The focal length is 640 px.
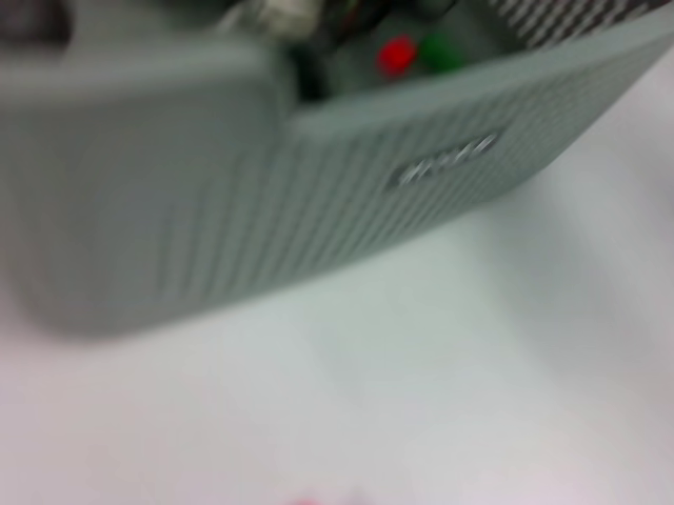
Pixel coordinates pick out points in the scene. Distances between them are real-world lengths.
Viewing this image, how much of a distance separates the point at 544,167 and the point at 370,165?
0.738ft

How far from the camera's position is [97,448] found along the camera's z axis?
0.269m

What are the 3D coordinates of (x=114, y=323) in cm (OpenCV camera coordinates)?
(-8.4, 2.6, 25.2)

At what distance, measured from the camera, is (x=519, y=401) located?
33.3cm

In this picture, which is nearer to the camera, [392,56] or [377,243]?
[377,243]

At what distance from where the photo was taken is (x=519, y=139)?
29.7 cm

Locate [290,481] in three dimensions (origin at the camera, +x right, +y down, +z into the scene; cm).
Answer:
(-1.7, 9.9, 28.4)

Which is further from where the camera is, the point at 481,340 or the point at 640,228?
the point at 640,228

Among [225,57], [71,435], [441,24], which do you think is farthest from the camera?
[441,24]

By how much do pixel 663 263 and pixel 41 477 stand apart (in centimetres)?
36.6

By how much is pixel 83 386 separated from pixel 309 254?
0.113 meters

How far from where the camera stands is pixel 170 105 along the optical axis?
14.6cm

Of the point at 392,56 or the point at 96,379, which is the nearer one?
the point at 96,379

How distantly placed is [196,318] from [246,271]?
58 mm

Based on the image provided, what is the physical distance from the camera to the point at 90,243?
0.620ft

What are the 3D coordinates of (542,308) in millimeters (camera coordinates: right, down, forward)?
(120, 30, 364)

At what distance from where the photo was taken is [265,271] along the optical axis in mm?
270

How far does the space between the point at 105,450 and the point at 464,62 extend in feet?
1.054

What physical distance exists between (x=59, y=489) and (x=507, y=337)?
22.8 cm

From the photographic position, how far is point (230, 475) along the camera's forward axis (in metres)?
0.278

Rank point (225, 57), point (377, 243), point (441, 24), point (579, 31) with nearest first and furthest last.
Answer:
point (225, 57)
point (377, 243)
point (579, 31)
point (441, 24)

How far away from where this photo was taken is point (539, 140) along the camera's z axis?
319 millimetres

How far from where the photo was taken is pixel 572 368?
351mm
